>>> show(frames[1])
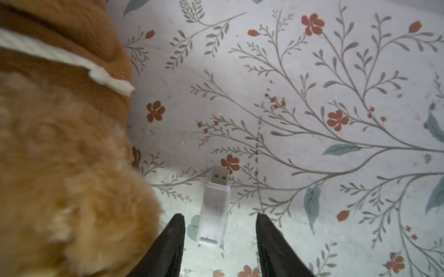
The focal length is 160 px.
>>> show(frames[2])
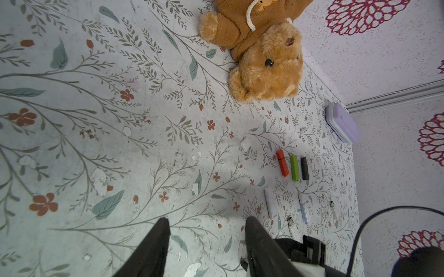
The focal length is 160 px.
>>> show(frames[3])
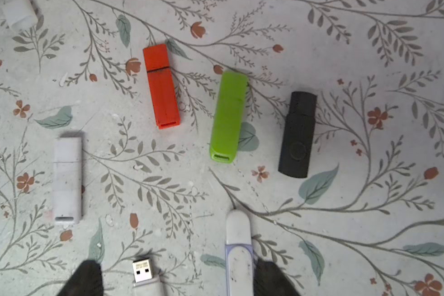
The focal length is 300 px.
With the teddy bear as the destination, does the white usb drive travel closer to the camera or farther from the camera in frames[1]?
closer
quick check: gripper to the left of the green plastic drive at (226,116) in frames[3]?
yes
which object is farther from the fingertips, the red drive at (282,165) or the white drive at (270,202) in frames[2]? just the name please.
the red drive
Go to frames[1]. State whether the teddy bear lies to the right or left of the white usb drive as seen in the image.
left
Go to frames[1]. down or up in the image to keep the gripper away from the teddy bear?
down
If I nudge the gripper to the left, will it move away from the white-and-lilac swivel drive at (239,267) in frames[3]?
yes
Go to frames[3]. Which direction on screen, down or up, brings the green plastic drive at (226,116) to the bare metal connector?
down
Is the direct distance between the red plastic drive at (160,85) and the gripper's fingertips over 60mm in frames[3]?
yes
